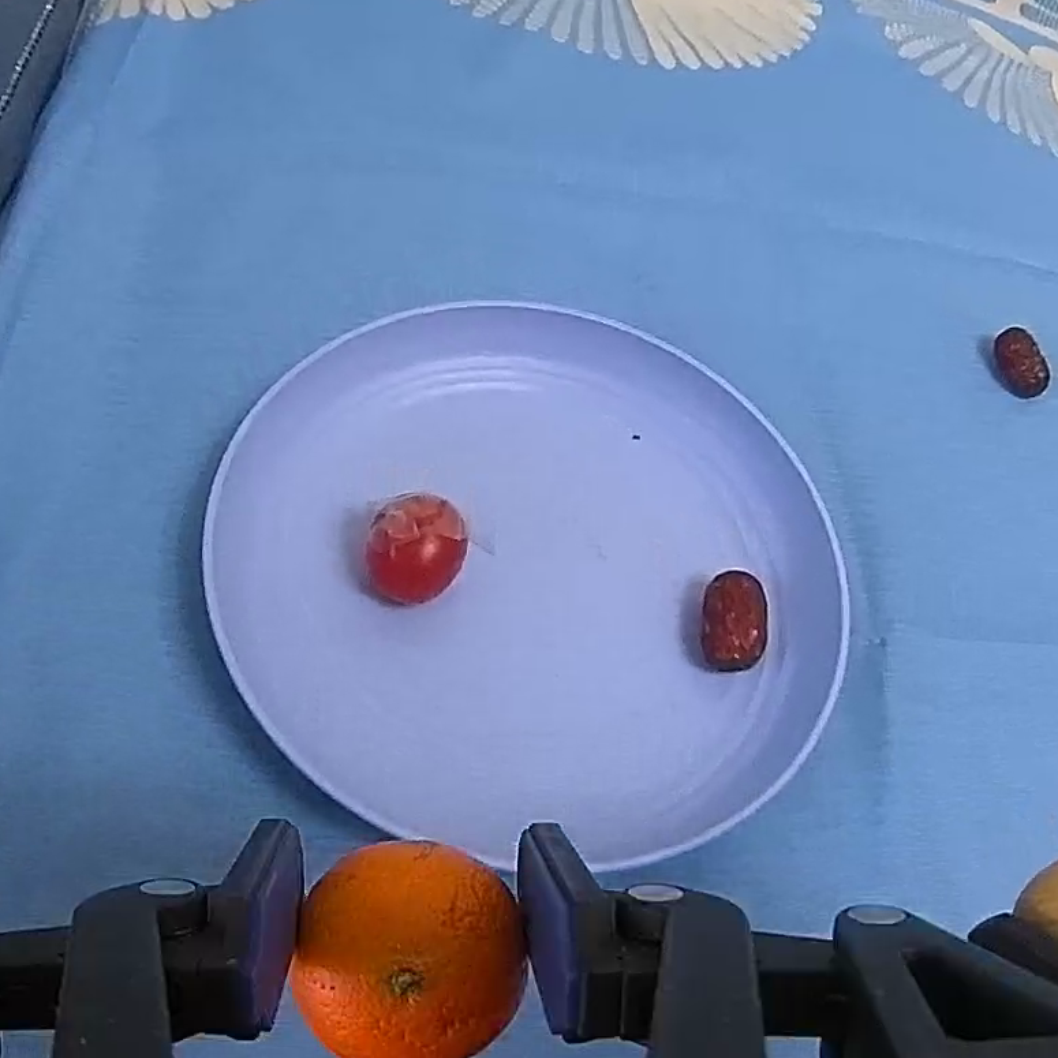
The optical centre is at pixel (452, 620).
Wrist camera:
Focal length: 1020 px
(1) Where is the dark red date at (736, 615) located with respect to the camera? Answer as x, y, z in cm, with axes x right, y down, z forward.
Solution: (10.0, 0.5, 30.8)
